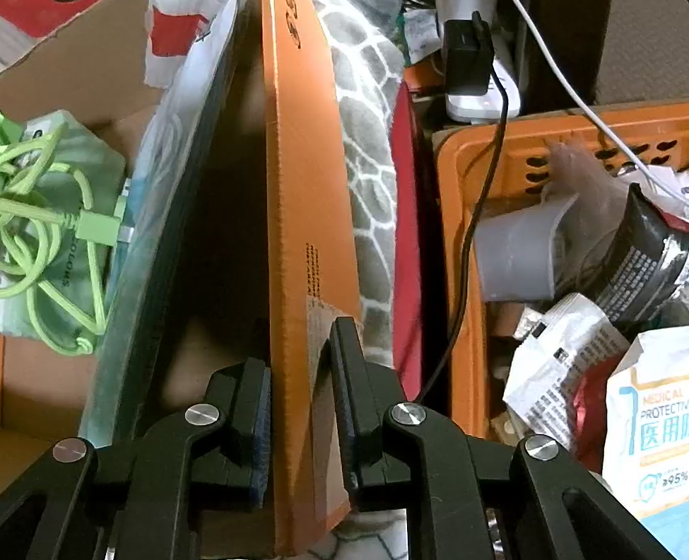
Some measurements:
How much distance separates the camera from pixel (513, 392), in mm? Looks like 232 mm.
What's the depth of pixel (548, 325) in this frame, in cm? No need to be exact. Roughly 23 cm.
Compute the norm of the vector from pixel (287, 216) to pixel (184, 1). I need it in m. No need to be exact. Around 0.13 m, point to point.
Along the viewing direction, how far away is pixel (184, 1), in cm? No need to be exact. It's about 16 cm away.
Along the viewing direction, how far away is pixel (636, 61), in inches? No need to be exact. Approximately 13 in.
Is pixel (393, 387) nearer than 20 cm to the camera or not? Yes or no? yes
